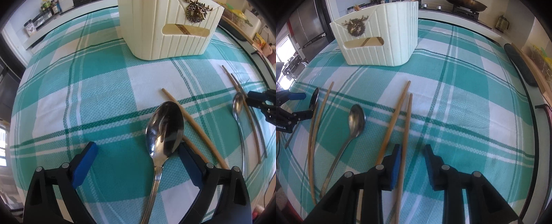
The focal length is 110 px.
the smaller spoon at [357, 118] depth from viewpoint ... 12 centimeters
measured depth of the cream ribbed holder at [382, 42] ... 14 centimeters
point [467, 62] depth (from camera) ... 20 centimeters
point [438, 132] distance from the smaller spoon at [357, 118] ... 10 centimeters
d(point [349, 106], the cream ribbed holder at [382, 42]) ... 12 centimeters
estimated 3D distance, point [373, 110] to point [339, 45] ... 17 centimeters
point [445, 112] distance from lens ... 14 centimeters
